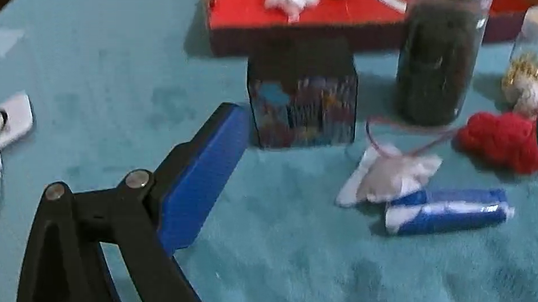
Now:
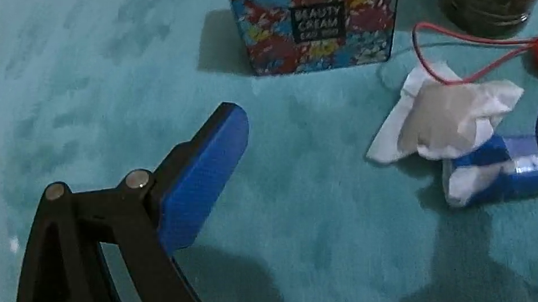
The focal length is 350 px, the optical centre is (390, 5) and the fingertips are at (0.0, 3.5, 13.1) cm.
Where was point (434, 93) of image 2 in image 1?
[381, 163]
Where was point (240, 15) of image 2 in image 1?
[254, 109]
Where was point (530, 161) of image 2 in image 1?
[444, 206]
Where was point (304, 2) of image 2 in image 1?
[296, 103]
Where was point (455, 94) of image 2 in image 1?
[392, 163]
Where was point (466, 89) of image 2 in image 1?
[401, 160]
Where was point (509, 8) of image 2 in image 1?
[440, 107]
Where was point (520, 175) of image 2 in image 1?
[435, 214]
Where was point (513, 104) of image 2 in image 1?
[435, 170]
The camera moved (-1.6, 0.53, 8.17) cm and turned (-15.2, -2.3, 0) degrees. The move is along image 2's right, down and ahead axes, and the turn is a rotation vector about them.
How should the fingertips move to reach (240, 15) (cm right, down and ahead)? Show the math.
In image 1: (254, 109)
Lens distortion: too large to triangulate
Depth ≈ 13.0 cm
Right of the camera ≈ -6.0 cm
Down from the camera ≈ 0.4 cm
From the fingertips = (right, down, depth) - fingertips = (-6.0, 0.4, 13.0) - (0.0, 3.5, 13.1) = (-6.0, -3.1, -0.1) cm
Would the fingertips close on that exact spot? no
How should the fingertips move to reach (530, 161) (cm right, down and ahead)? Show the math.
In image 1: (444, 206)
Lens distortion: too large to triangulate
Depth ≈ 11.9 cm
Right of the camera ≈ 5.5 cm
Down from the camera ≈ 6.1 cm
From the fingertips = (right, down, depth) - fingertips = (5.5, 6.1, 11.9) - (0.0, 3.5, 13.1) = (5.5, 2.6, -1.2) cm
Would the fingertips close on that exact spot? no
